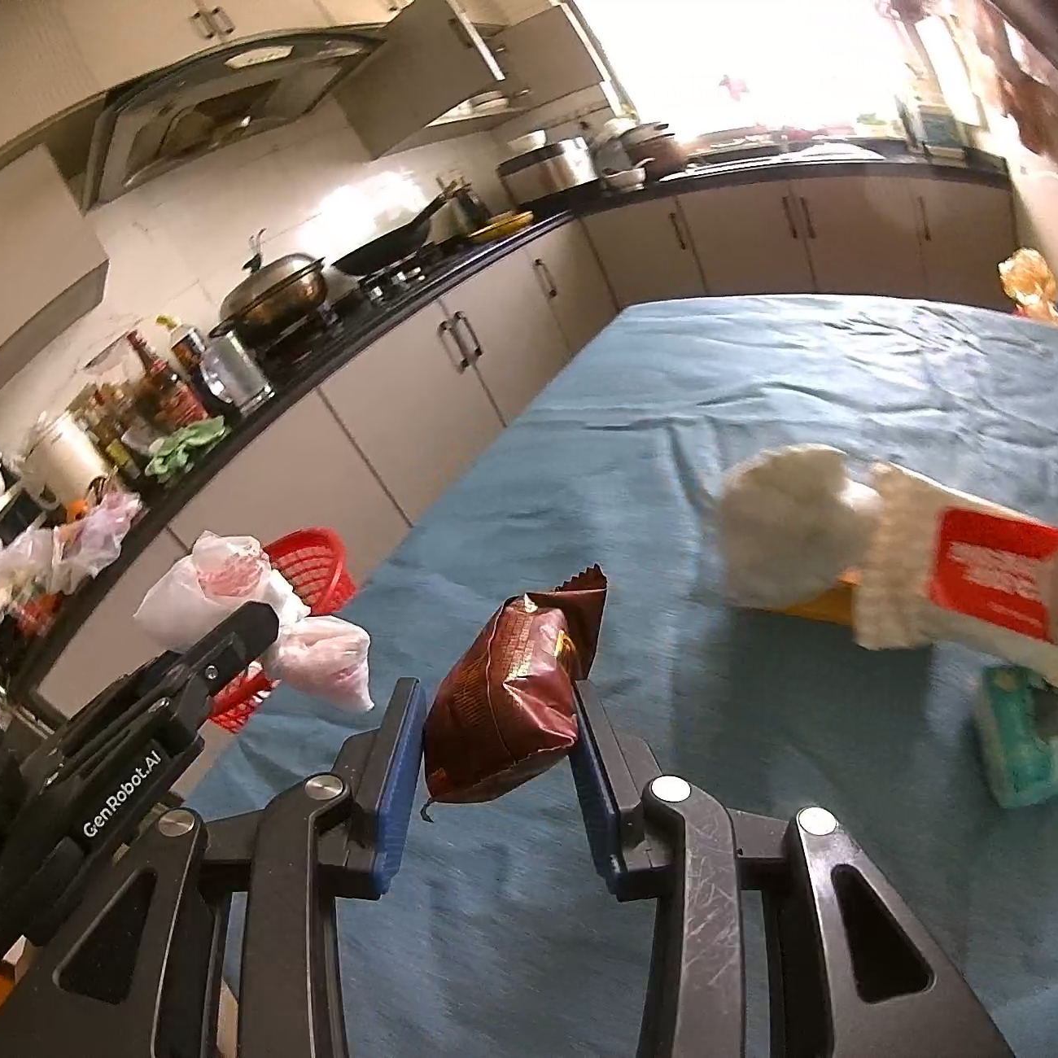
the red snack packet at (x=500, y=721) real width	3.0 centimeters.
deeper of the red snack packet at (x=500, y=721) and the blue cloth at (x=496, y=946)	The blue cloth.
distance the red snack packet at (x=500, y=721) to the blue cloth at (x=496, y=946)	11.5 centimeters.
